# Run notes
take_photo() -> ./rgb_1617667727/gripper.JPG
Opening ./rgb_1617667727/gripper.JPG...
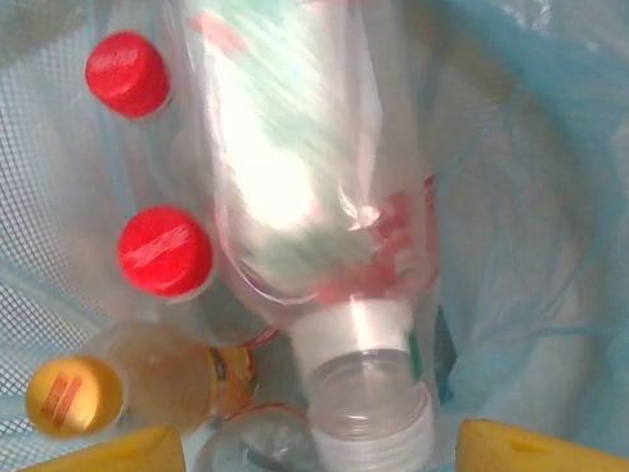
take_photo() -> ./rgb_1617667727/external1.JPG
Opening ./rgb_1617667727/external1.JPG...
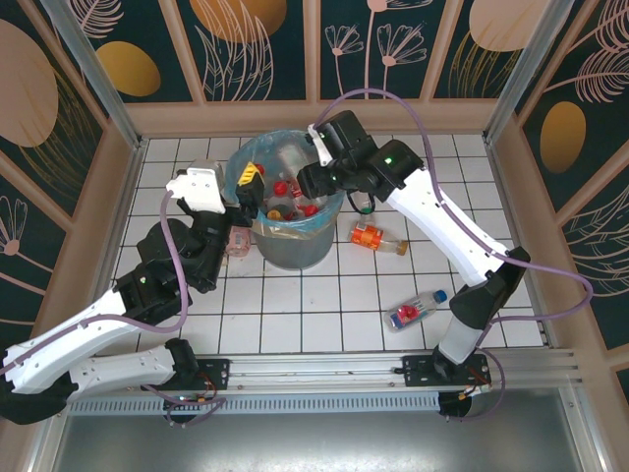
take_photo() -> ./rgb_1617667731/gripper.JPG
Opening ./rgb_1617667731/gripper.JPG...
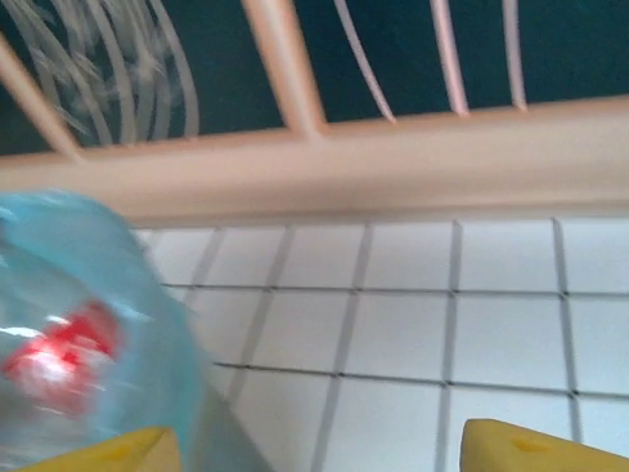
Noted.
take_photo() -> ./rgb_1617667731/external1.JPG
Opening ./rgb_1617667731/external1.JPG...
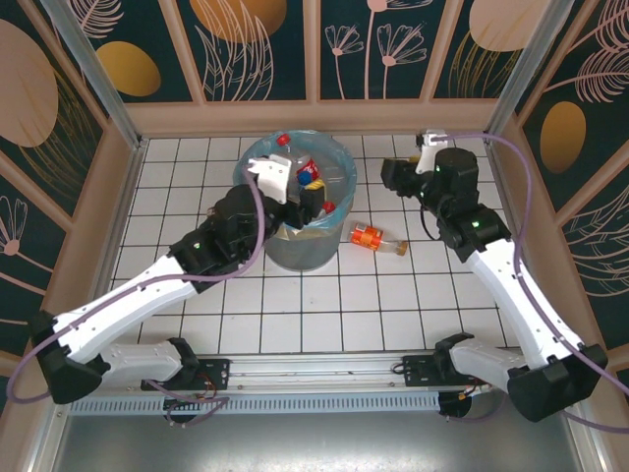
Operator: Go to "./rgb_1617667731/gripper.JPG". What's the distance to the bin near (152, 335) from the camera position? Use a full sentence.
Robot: The bin near (152, 335) has a depth from the camera of 20.0 cm.
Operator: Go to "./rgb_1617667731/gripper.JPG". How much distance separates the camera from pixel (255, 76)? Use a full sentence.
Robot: From where the picture was taken, pixel (255, 76) is about 54.4 cm away.
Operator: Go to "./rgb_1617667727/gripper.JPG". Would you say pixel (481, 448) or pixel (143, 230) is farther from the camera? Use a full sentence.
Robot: Of the pair pixel (481, 448) and pixel (143, 230), the one farther out is pixel (143, 230).
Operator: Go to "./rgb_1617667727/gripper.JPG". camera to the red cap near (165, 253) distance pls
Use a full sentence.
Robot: Measured from the camera, the red cap near (165, 253) is 16.6 cm away.
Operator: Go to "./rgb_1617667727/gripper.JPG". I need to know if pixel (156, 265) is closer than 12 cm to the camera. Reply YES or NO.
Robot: NO
